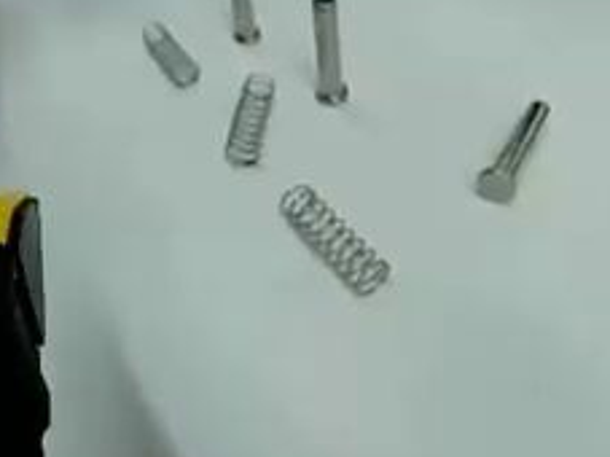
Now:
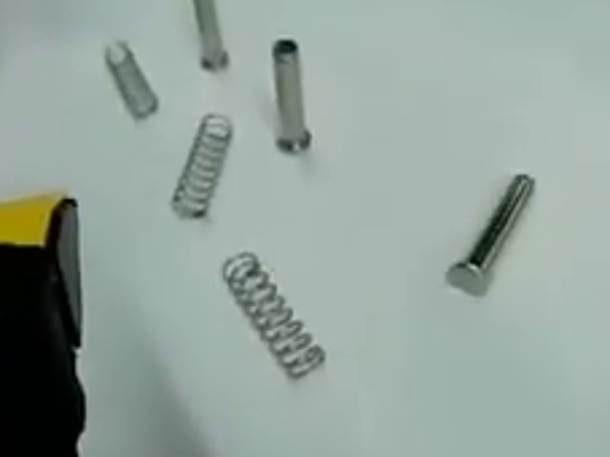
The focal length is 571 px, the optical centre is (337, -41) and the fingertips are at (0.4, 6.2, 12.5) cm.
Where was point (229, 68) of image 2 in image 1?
[261, 41]
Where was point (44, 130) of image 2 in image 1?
[87, 107]
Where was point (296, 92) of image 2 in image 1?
[335, 45]
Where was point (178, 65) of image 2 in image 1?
[214, 40]
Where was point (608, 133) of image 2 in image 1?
out of view
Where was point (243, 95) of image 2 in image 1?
[278, 60]
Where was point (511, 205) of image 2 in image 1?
[529, 126]
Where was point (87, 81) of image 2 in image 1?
[127, 61]
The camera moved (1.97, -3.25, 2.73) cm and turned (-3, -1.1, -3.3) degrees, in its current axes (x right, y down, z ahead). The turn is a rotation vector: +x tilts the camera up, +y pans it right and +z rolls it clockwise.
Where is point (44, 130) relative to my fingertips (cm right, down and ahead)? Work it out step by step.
Same point in image 1: (87, 107)
Lens distortion: too large to triangulate
Estimated depth ≈ 26.1 cm
Right of the camera ≈ -15.4 cm
Down from the camera ≈ 9.0 cm
From the fingertips = (right, down, depth) - fingertips = (-15.4, 9.0, 26.1) - (0.4, 6.2, 12.5) = (-15.8, 2.8, 13.6) cm
Would closing now pinch that exact spot? no
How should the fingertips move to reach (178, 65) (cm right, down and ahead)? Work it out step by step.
Same point in image 1: (214, 40)
Lens distortion: small
With the camera's turn undone = (214, 40) rotated by (3, 1.1, 3.3) degrees = (223, 3)
Parallax in y = 3 - 65 = -62 px
Pixels from centre = 3 - (-41) = 44 px
Depth = (focal length * move down - pixels from centre * move ahead) / parallax = (571 * (-3.25) - 44 * 2.73) / (-62) = (-1855.75 - 120.12) / (-62) = -1975.87 / (-62) = 31.9 cm
Right of the camera ≈ -9.3 cm
Down from the camera ≈ 6.2 cm
From the fingertips = (right, down, depth) - fingertips = (-9.3, 6.2, 31.9) - (0.4, 6.2, 12.5) = (-9.7, 0.0, 19.4) cm
Would closing now pinch that exact spot? no
